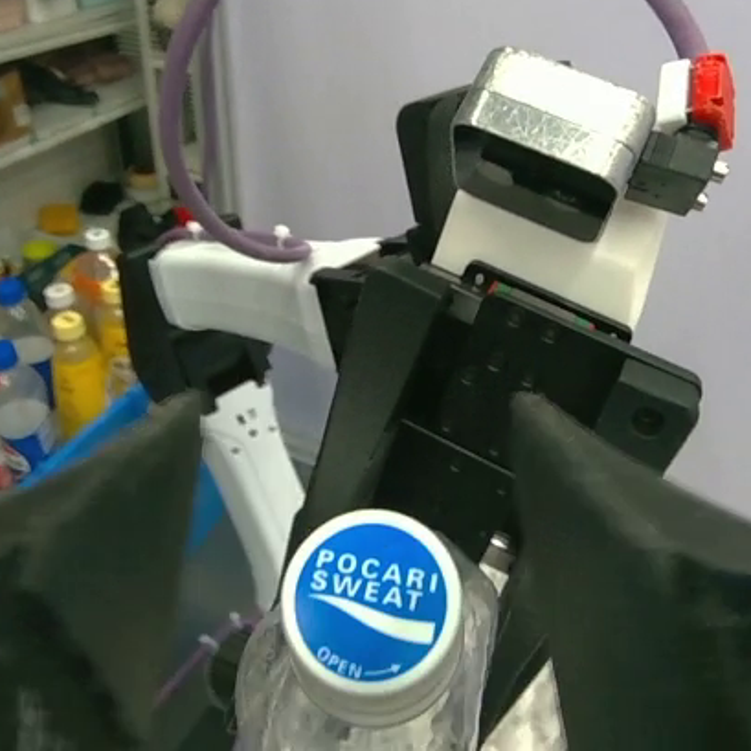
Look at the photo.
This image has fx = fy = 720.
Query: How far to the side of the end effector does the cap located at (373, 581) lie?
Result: right 3mm
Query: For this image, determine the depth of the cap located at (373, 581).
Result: about 115mm
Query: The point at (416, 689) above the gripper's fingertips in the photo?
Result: no
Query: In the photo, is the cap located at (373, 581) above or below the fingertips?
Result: below
